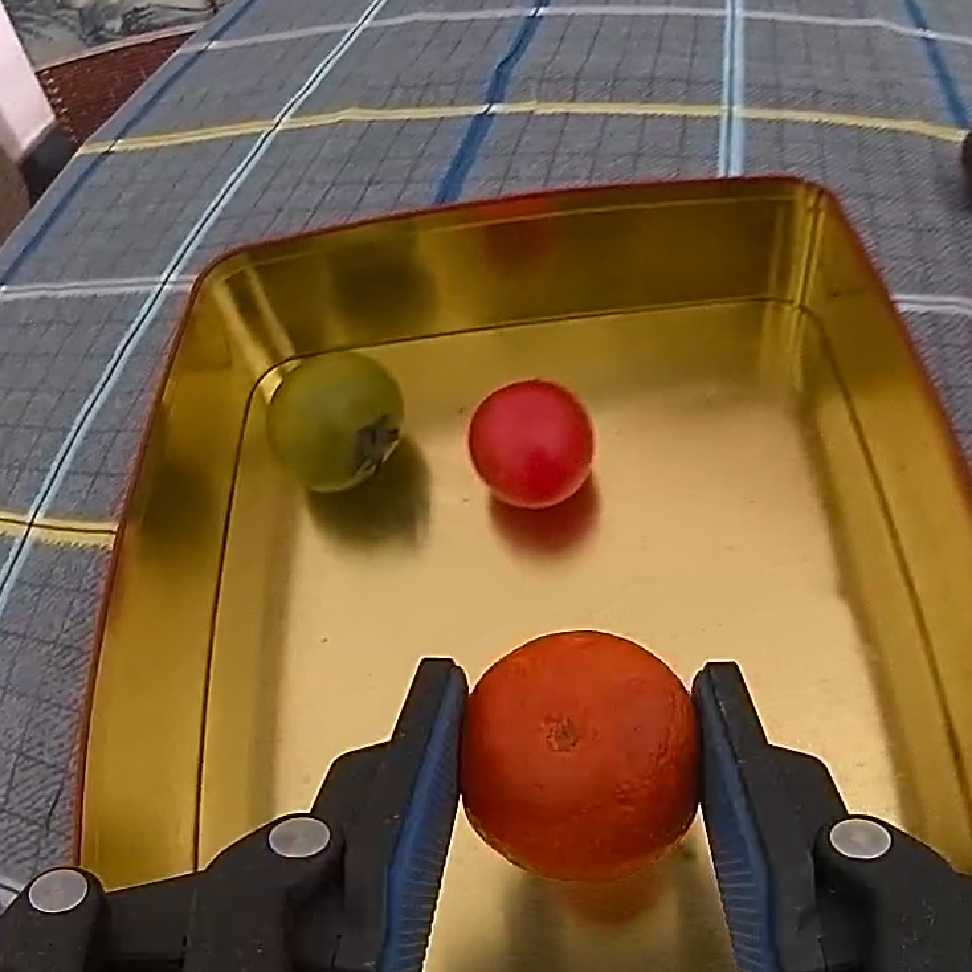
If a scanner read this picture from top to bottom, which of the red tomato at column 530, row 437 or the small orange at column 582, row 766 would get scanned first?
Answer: The red tomato
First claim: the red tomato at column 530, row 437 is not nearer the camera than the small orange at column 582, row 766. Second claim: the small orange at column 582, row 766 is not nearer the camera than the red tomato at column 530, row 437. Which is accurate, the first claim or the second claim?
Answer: The first claim
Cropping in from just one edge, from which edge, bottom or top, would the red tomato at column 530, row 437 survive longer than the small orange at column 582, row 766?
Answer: Bottom
